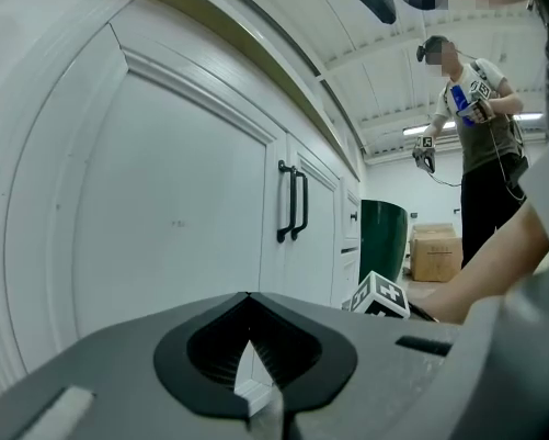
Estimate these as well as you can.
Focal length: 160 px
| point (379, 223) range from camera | 34.3 inches |
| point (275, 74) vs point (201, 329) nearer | point (201, 329) |
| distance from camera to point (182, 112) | 5.0 inches |
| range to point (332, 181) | 17.8 inches |
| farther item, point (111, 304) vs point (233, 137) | point (233, 137) |
